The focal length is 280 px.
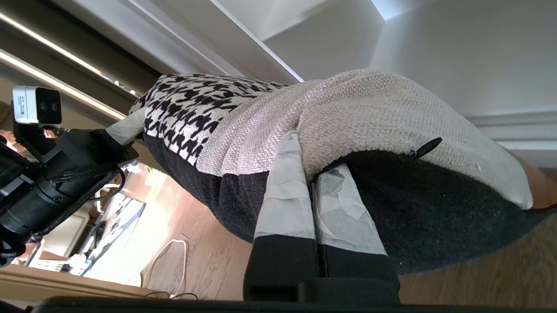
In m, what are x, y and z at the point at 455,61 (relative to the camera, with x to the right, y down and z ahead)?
(0.389, -0.214, 0.621)

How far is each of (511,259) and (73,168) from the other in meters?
0.730

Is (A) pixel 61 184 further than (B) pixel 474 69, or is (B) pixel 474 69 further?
(B) pixel 474 69

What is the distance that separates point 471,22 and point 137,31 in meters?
0.729

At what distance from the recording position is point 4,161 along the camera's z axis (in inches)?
12.39

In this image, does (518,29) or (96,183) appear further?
(518,29)

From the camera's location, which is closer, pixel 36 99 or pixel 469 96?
pixel 36 99

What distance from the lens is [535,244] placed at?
544 millimetres

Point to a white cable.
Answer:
[185,261]

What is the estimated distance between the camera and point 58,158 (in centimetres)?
32.7

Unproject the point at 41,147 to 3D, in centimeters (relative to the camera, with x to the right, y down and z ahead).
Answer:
(-28.6, -1.1, 33.1)

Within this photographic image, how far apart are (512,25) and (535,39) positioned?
2.10 inches

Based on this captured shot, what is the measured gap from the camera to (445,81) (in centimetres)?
68.4

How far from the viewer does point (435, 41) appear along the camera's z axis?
24.20 inches

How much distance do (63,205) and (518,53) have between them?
0.830 m

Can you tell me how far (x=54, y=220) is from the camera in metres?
0.352

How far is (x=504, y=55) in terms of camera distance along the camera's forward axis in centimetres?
57.1

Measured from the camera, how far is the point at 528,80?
58.5cm
